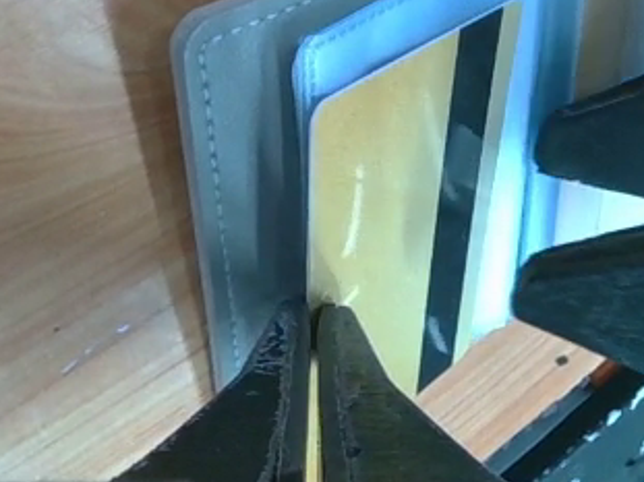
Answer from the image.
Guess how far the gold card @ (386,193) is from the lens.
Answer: It's about 15.2 cm away.
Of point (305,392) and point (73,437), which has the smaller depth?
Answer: Point (305,392) is nearer.
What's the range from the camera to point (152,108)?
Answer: Point (152,108) sits about 13.0 cm away.
